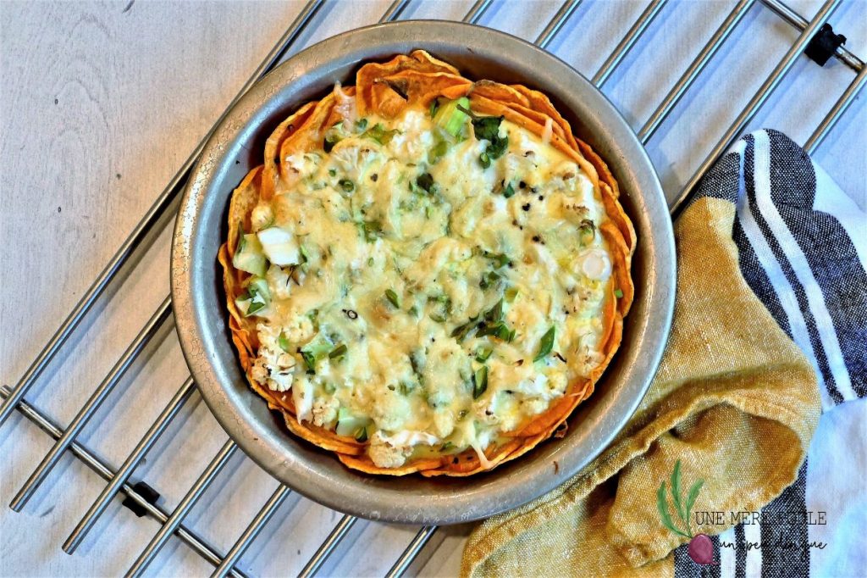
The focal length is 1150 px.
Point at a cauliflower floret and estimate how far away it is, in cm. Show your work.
Position in the image: (396, 447)
Edge pixels: (368, 455), (435, 436)
Size in the image = √((435 − 368)² + (455 − 436)²) = 70 px
Physical size ≈ 3.2 cm
Depth = focal length × physical size / size in the image = 1150 × 3.2 / 70 = 52.6 cm
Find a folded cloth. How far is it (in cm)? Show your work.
Position in the image: (715, 387)
Edge pixels: (600, 575), (829, 182)
Size in the image = √((829 − 600)² + (575 − 182)²) = 455 px
Physical size ≈ 22.3 cm
Depth = focal length × physical size / size in the image = 1150 × 22.3 / 455 = 56.4 cm
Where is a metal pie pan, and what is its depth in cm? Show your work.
Position in the image: (213, 313)
Edge pixels: (172, 263), (671, 288)
Size in the image = √((671 − 172)² + (288 − 263)²) = 500 px
Physical size ≈ 23.3 cm
Depth = focal length × physical size / size in the image = 1150 × 23.3 / 500 = 53.6 cm
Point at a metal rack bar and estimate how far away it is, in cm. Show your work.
Position in the image: (91, 405)
Edge pixels: (13, 509), (169, 299)
Size in the image = √((169 − 13)² + (509 − 299)²) = 262 px
Physical size ≈ 13.6 cm
Depth = focal length × physical size / size in the image = 1150 × 13.6 / 262 = 59.7 cm
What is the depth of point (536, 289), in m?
0.523
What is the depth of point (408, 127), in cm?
53.1
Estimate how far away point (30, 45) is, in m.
0.618
